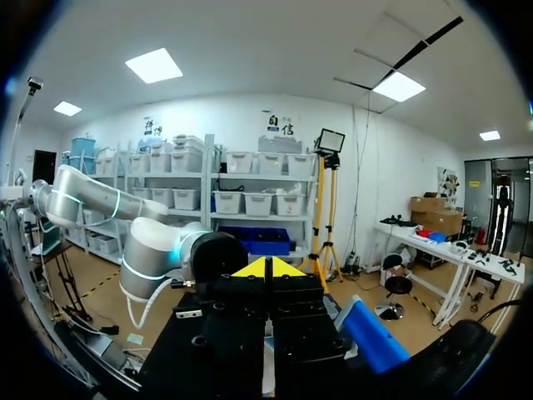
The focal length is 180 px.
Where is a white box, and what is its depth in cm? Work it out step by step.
Location: (226, 200)
Endpoints: (216, 202), (240, 202)
Size in the image = 240 - 216 = 24 px
Real size ≈ 25.2 cm
Depth = focal length * real size / size in the image = 180 * 25.2 / 24 = 189.0 cm
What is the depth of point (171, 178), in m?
2.181
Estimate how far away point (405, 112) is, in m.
2.076
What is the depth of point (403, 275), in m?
1.570
